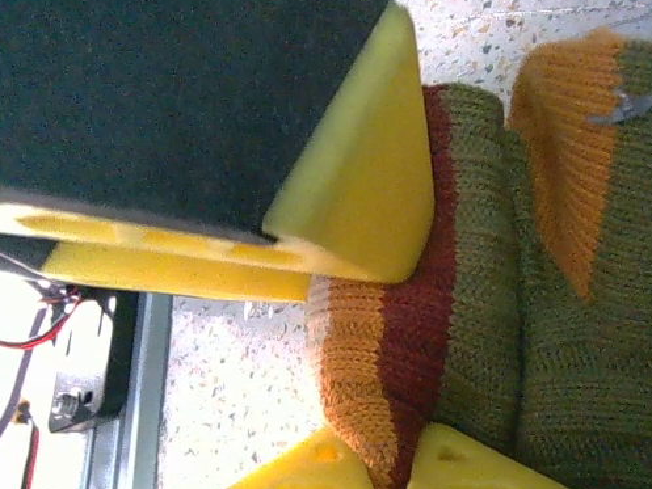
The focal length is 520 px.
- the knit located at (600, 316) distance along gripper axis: 0.2 inches
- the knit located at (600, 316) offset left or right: right by 1.3 inches
